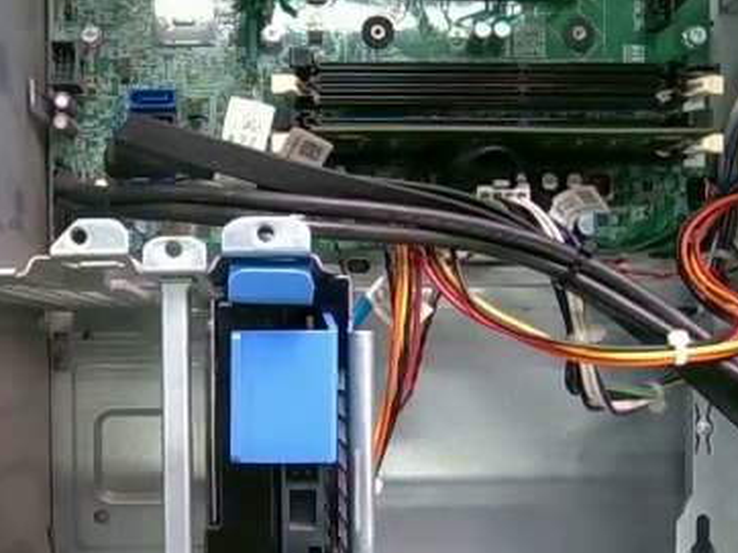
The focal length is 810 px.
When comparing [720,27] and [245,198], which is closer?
[245,198]

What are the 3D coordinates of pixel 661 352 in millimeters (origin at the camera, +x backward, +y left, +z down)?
(-225, -78, 21)

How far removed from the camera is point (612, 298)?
244 millimetres

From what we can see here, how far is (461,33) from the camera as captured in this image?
0.314m

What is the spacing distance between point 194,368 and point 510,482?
7.55 inches

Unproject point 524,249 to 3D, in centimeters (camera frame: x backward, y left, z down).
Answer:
(-24.7, -4.5, -0.7)

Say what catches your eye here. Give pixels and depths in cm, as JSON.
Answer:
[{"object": "drive cage", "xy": [109, 258], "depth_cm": 15.5}, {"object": "disk", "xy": [284, 390], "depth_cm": 15.4}]

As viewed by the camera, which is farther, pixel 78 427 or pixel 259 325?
pixel 78 427

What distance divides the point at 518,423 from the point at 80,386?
17.1 cm

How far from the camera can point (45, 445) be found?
0.280 meters

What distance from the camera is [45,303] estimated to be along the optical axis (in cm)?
25.9

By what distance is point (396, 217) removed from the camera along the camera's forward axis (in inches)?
9.24

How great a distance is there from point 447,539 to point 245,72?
19.3 centimetres

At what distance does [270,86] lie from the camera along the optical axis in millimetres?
303

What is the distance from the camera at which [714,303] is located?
0.881 feet

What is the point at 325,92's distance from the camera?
29.6 cm

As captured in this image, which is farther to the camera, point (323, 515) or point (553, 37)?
point (553, 37)

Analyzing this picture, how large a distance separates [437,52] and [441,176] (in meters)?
0.050
